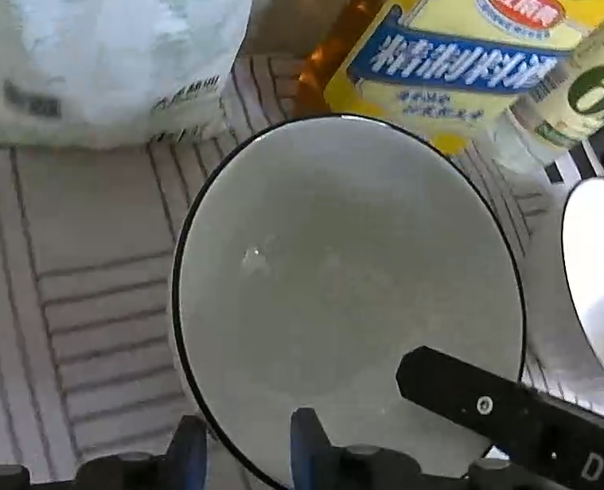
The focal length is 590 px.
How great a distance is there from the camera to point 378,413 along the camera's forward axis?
187 millimetres

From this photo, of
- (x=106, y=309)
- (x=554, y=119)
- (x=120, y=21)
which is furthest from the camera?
(x=554, y=119)

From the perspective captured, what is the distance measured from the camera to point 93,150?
0.248 meters

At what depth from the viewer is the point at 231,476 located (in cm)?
21.5

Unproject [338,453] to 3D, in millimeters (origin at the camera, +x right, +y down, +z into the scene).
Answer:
(7, 38, 105)

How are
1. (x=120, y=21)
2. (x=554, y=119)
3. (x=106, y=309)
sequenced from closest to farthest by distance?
(x=120, y=21), (x=106, y=309), (x=554, y=119)

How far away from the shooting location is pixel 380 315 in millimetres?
199

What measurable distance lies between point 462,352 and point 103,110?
154mm

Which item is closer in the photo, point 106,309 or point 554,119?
point 106,309

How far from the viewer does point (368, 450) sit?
4.04 inches

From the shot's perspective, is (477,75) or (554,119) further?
(554,119)

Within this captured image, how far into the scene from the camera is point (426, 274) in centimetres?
19.9

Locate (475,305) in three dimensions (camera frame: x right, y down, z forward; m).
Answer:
(0.059, 0.019, 0.196)

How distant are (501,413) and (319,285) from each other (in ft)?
0.234

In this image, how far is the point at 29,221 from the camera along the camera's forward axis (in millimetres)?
225

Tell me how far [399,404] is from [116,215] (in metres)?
0.137

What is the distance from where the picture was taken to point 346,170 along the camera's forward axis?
19.2 cm

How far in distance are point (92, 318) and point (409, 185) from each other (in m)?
0.128

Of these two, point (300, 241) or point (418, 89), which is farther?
point (418, 89)

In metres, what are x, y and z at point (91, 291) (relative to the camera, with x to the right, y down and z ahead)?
(-0.082, 0.018, 0.224)

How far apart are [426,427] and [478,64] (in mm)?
136

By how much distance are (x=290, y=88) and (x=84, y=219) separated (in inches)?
5.02

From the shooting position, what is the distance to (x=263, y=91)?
29.6cm
